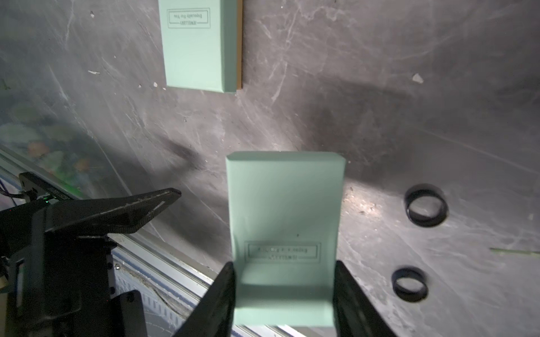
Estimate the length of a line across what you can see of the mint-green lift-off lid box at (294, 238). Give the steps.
Real size ≈ 5.0 cm
Edges: (230, 238), (337, 239)
Size in the image = sqrt((337 - 230)^2 + (239 - 238)^2) = 107 px
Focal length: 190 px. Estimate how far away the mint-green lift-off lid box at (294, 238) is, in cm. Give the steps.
Distance from the camera = focal length * real size / size in the image = 190 * 5.0 / 107 = 8.9 cm
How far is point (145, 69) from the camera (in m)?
0.18
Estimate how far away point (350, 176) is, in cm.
14.0
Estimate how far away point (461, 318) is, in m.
0.14
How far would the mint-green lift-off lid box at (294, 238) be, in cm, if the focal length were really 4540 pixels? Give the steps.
Distance from the camera = focal length * real size / size in the image = 4540 * 5.0 / 107 = 212.1 cm
